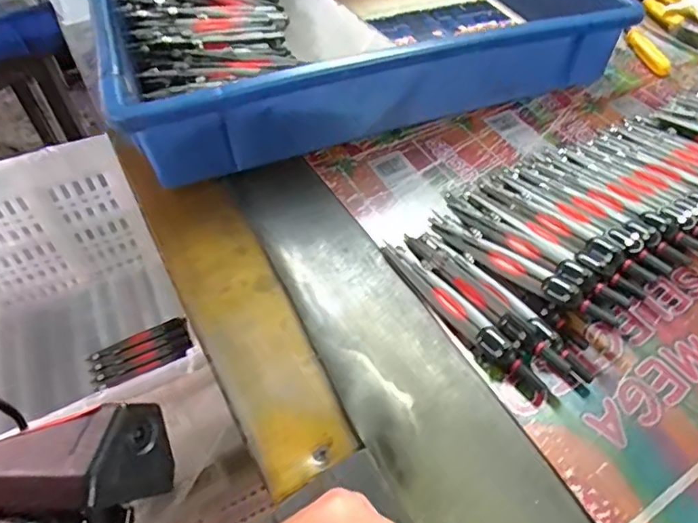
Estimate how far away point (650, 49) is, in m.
0.515
